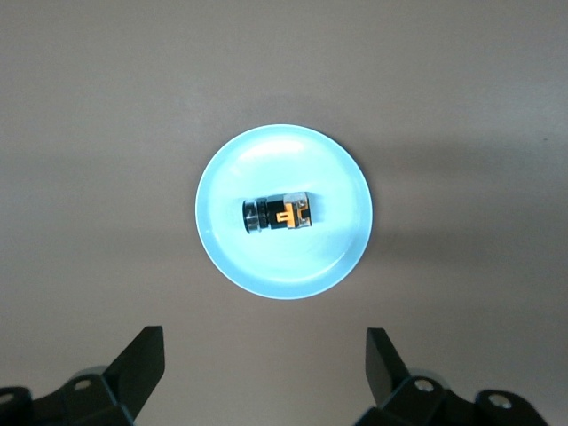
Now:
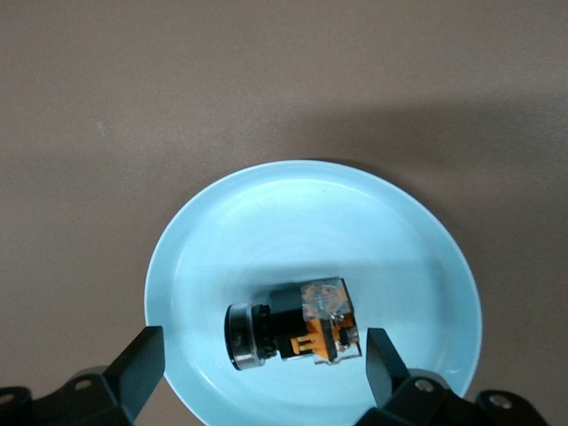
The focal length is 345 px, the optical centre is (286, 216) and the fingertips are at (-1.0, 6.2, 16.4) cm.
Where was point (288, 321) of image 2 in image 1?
[276, 205]
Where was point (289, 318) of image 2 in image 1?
[276, 203]
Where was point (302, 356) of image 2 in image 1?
[281, 225]
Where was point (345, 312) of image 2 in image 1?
[304, 201]
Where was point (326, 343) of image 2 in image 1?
[294, 216]
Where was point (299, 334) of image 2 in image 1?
[281, 211]
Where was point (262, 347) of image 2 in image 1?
[261, 218]
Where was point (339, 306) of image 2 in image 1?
[302, 199]
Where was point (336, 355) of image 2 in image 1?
[298, 224]
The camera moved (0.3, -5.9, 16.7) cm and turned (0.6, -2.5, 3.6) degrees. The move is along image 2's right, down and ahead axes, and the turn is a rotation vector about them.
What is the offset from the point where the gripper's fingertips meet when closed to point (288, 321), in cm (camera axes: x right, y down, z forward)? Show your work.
Match in image 1: (276, 205)
Lens distortion: small
Corrected for the turn = (276, 205) rotated by (-0.6, 2.5, -3.6) degrees = (290, 209)
Shift in y = 209 − 321 = -112 px
Pixels from centre = 209 − 216 = -7 px
Depth = (focal length × move down − pixels from centre × move ahead) ÷ shift = (345 × (-5.9) − (-7) × 16.7) ÷ (-112) = (-2035.5 − (-116.9)) ÷ (-112) = -1918.6 ÷ (-112) = 17.1 cm
Right of the camera = (x − centre x) × depth ÷ focal length = (288 − 286) × 17.1 ÷ 345 = 0.1 cm
Down from the camera = (y − centre y) × depth ÷ focal length = (321 − 216) × 17.1 ÷ 345 = 5.2 cm
From the fingertips = (right, down, depth) − fingertips = (0.1, 5.2, 17.1) − (-1.0, 6.2, 16.4) = (1.1, -1.0, 0.7) cm
If I closed now, would that point be between the fingertips? maybe
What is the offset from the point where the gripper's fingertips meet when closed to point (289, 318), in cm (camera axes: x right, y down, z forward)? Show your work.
Match in image 1: (276, 203)
Lens distortion: small
Corrected for the turn = (276, 203) rotated by (-0.6, 2.5, -3.6) degrees = (290, 207)
Shift in y = 207 − 318 = -111 px
Pixels from centre = 207 − 216 = -9 px
Depth = (focal length × move down − pixels from centre × move ahead) ÷ shift = (345 × (-5.9) − (-9) × 16.7) ÷ (-111) = (-2035.5 − (-150.3)) ÷ (-111) = -1885.2 ÷ (-111) = 17.0 cm
Right of the camera = (x − centre x) × depth ÷ focal length = (289 − 286) × 17.0 ÷ 345 = 0.1 cm
Down from the camera = (y − centre y) × depth ÷ focal length = (318 − 216) × 17.0 ÷ 345 = 5.0 cm
From the fingertips = (right, down, depth) − fingertips = (0.1, 5.0, 17.0) − (-1.0, 6.2, 16.4) = (1.1, -1.2, 0.6) cm
If I closed now, would that point be between the fingertips? maybe
